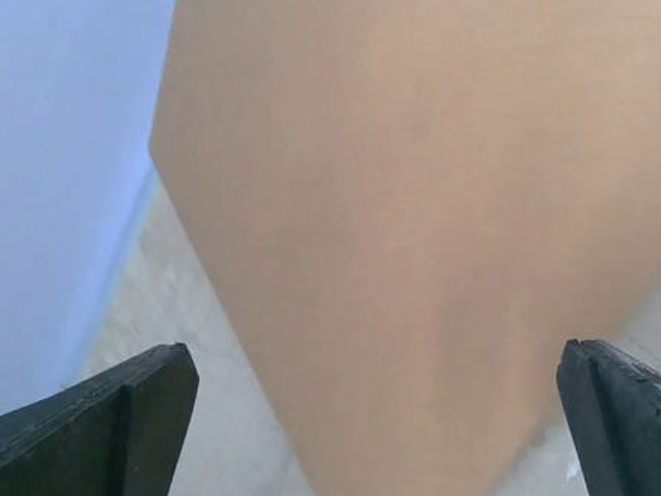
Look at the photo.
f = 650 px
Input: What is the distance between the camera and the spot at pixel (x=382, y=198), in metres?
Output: 0.286 metres
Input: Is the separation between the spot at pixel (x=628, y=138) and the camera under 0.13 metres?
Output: No
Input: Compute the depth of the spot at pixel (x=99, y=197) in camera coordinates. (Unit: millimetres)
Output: 629 millimetres
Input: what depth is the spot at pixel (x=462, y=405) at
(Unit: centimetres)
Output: 25.5 centimetres
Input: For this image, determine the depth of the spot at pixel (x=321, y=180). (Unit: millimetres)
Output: 328 millimetres
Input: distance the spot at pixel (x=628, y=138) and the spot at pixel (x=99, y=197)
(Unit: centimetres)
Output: 54.0 centimetres
